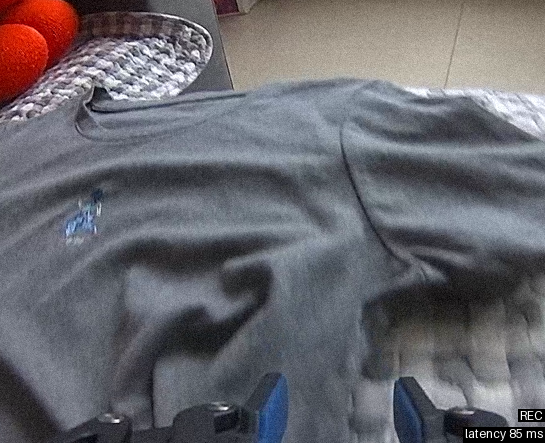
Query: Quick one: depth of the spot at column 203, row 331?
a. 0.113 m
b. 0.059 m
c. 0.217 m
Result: c. 0.217 m
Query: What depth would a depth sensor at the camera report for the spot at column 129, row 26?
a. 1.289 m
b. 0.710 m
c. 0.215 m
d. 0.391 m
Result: b. 0.710 m
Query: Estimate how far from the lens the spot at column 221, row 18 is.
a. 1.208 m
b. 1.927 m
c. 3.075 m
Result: b. 1.927 m
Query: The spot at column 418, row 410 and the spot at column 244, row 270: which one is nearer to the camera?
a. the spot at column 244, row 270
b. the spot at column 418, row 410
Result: b. the spot at column 418, row 410
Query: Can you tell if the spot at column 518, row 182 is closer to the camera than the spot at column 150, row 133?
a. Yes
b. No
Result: a. Yes
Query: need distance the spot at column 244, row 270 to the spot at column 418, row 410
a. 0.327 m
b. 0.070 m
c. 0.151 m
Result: c. 0.151 m
